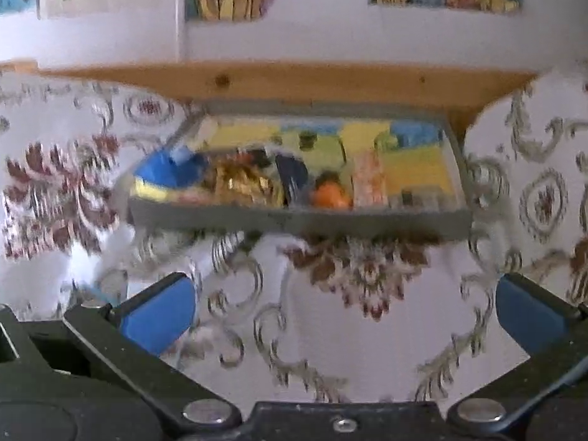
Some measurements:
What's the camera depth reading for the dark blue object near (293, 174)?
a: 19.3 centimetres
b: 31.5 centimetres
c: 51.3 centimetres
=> c
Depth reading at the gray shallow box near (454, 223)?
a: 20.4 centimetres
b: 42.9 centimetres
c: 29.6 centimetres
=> b
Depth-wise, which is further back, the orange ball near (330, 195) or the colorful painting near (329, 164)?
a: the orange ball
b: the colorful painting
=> b
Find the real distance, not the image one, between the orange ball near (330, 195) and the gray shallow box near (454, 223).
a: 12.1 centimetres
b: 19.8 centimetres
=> a
